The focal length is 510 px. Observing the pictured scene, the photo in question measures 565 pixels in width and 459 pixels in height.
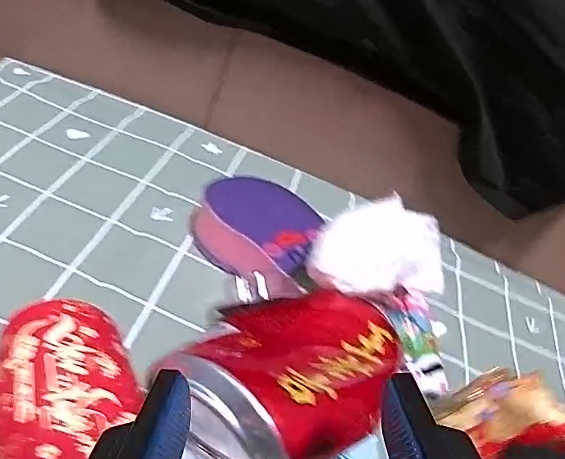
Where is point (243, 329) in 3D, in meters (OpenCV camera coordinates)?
(-0.015, 0.039, 0.197)

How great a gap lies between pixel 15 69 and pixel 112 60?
9.0 cm

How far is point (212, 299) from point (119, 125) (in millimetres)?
182

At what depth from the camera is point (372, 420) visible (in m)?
0.169

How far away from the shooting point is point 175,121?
0.406 meters

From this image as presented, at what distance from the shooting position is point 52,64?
0.415 m

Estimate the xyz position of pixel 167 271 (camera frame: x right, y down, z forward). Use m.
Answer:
(-0.064, 0.023, 0.274)

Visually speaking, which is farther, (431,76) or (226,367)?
(431,76)

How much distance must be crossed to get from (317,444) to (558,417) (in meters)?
0.143

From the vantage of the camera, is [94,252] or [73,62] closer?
[94,252]

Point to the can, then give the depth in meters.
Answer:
[299, 385], 0.158 meters

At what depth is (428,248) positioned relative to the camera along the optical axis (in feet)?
0.757

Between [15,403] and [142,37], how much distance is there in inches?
13.37

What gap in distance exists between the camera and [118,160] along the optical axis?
1.111ft

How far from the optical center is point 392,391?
0.356ft

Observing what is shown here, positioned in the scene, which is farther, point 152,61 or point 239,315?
point 152,61

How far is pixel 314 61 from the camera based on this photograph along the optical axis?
37.6cm

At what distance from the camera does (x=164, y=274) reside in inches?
10.68
